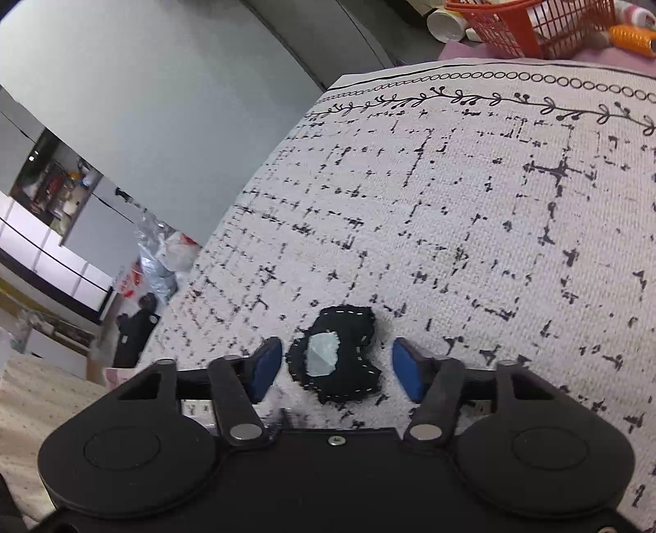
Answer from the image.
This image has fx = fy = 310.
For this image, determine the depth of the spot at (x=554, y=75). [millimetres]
146
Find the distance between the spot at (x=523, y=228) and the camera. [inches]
5.1
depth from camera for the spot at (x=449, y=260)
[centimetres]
15.0
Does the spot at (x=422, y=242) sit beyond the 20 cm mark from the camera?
no
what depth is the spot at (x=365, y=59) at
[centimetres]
91.0
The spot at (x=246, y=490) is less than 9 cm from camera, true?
yes
